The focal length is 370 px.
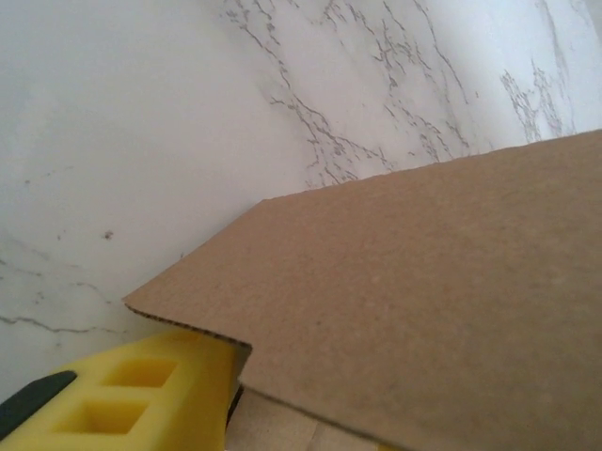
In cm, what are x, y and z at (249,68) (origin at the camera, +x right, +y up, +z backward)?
(-1.5, 4.6, -10.8)

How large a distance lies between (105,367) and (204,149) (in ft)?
0.19

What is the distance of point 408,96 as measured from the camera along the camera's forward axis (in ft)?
0.52

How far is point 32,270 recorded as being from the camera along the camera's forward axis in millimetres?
74

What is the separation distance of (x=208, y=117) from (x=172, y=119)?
10mm

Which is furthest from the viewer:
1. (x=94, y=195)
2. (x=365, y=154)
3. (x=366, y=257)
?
(x=365, y=154)

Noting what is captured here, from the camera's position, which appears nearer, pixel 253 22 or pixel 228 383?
pixel 228 383

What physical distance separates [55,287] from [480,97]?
21.1 cm

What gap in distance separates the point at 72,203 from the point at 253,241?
0.131ft

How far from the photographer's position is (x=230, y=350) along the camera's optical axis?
8.7 cm

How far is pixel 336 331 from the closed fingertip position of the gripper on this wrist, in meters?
0.05

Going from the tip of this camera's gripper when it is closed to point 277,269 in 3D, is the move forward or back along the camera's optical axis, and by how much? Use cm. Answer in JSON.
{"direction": "back", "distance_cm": 2.5}

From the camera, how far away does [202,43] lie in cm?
9.8

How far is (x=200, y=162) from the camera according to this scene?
9.8cm

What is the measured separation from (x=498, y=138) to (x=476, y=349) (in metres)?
0.21

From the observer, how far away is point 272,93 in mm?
113

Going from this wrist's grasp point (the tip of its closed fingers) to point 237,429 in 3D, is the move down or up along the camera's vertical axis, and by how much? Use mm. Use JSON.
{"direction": "down", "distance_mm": 29}

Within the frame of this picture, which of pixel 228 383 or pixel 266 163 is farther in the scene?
pixel 266 163

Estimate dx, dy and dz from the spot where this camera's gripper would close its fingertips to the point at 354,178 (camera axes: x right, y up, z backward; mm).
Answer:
(19, 46, -40)

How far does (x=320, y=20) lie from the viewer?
0.13 m

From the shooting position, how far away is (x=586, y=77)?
0.34 metres

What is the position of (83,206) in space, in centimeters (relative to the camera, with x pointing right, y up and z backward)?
(-4.8, 0.4, -8.0)

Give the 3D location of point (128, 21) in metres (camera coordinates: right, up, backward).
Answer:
(-0.041, 0.048, -0.087)

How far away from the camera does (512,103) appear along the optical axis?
8.96 inches

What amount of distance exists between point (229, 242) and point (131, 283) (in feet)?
0.08

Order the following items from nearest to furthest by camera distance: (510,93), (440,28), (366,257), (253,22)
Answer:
(366,257)
(253,22)
(440,28)
(510,93)
